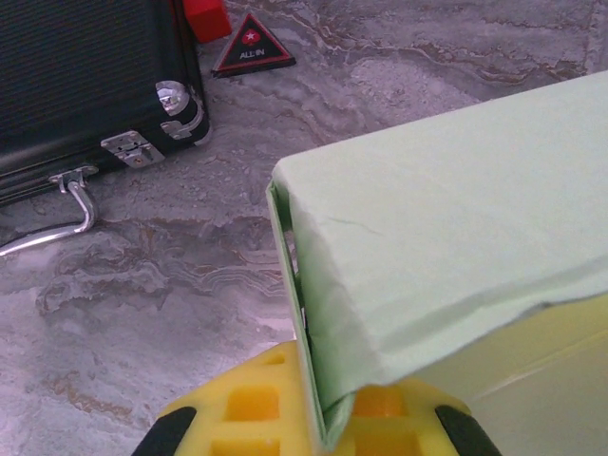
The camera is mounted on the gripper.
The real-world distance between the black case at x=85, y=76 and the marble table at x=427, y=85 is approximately 238mm.
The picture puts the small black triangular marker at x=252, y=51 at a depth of 299mm.
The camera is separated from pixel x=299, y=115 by 286mm.
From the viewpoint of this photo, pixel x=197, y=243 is 270mm away.
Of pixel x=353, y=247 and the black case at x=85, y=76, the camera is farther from the black case at x=85, y=76.
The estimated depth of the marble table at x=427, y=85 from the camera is 277mm.
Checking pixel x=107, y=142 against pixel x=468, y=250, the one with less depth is pixel x=468, y=250.
